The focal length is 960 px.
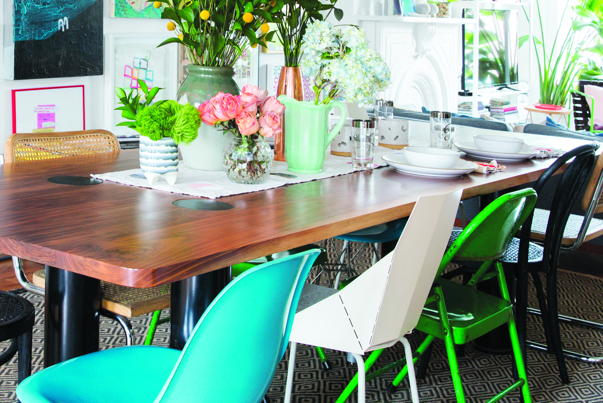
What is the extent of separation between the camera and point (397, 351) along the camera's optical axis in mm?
3715

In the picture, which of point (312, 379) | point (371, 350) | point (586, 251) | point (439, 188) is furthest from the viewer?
point (586, 251)

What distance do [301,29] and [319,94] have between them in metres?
0.24

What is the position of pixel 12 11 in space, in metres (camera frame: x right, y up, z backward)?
(-1.40, 0.92, -4.52)

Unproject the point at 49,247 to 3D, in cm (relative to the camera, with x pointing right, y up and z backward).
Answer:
(-49, -9, -186)

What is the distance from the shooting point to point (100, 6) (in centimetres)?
500

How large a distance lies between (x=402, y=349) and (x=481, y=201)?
27.9 inches

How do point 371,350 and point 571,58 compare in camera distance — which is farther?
point 571,58

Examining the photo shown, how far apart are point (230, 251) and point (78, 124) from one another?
3270 mm

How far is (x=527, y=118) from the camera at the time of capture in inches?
323

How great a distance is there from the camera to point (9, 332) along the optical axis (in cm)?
219

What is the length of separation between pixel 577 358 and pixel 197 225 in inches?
86.0

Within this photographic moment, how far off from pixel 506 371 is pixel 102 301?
1609 millimetres

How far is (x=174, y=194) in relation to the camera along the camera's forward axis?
2.55 m

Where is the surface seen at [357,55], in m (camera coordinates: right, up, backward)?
(0.17, 0.44, -2.93)

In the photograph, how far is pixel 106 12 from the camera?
5.08 m

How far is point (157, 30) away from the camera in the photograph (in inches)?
215

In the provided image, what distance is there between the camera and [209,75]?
2.89m

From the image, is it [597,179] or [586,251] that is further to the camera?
[586,251]

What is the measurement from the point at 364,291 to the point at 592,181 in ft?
4.95

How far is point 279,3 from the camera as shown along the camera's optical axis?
2.90 meters

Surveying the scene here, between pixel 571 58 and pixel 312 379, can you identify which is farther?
pixel 571 58

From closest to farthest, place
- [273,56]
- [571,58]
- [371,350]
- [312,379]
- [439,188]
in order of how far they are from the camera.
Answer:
[371,350], [439,188], [312,379], [273,56], [571,58]
